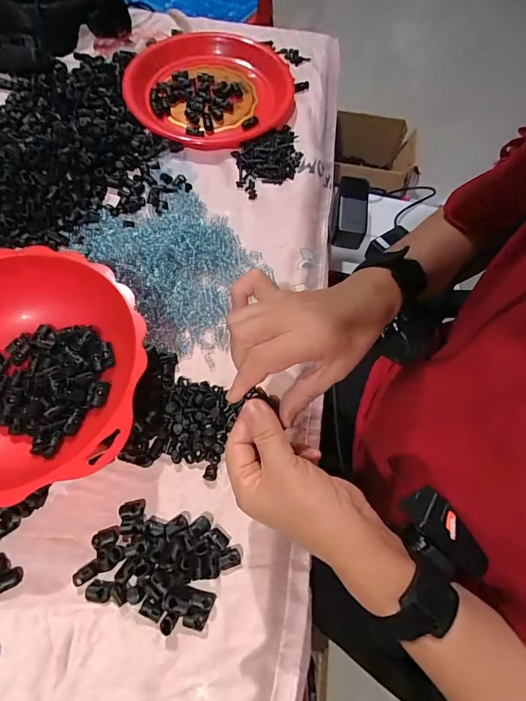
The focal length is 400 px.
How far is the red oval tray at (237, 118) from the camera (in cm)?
64.0
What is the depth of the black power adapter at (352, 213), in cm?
74.6
